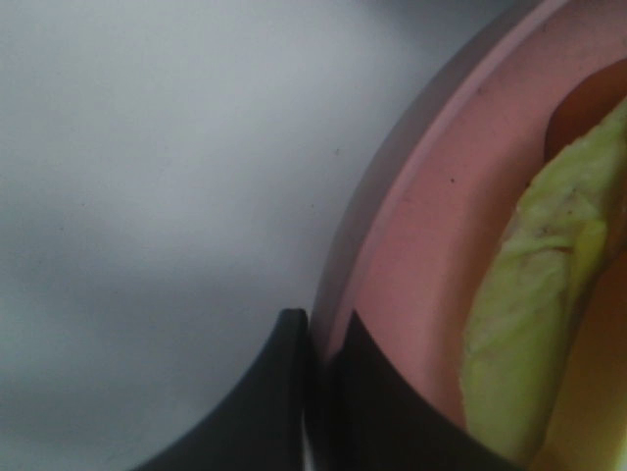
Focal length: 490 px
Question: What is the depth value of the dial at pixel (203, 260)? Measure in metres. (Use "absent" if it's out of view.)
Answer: absent

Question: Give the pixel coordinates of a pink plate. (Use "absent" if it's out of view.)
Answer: (431, 245)

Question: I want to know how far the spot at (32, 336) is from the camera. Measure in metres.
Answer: 0.20

